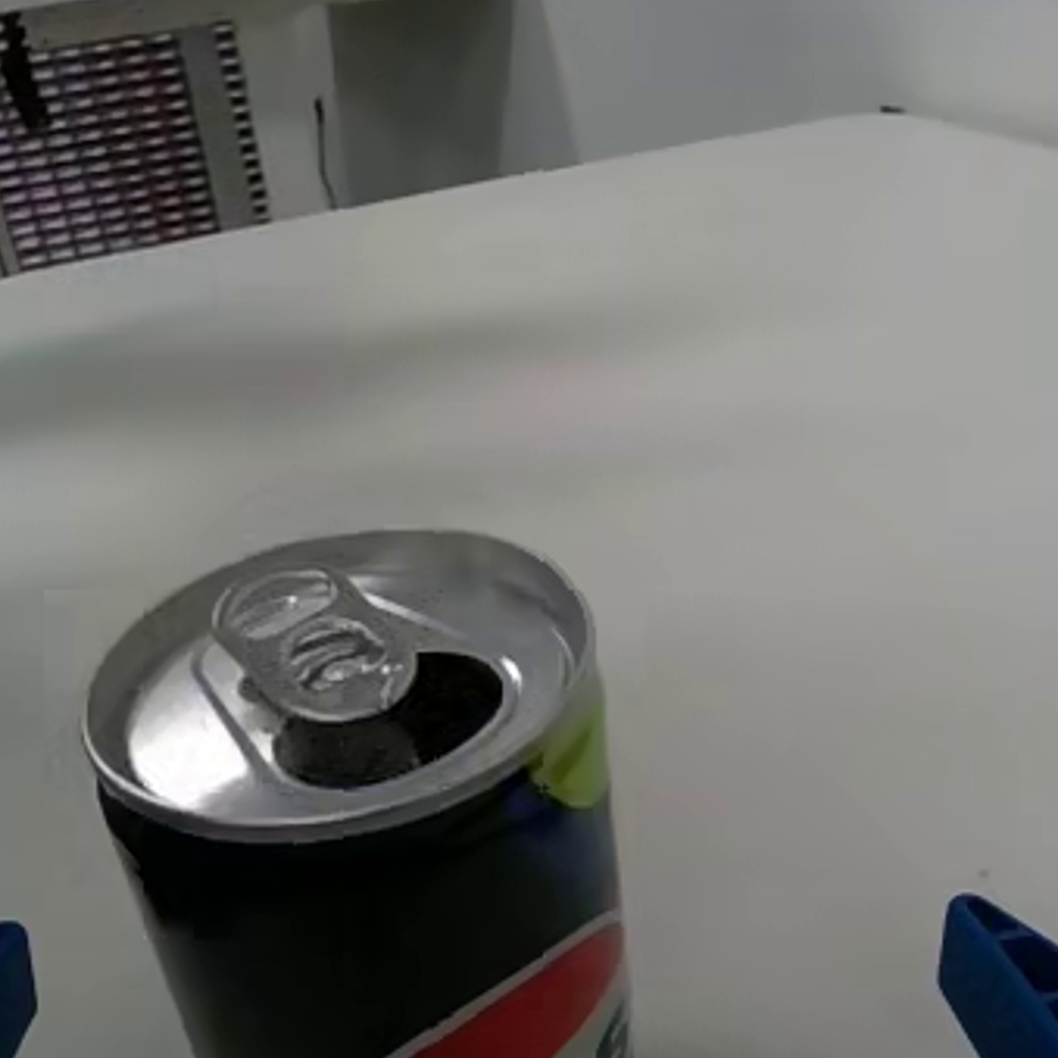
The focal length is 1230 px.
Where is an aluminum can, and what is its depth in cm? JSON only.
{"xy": [388, 997], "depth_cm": 11.3}
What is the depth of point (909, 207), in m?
0.604
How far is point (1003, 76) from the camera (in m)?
0.724
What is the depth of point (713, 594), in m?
0.321
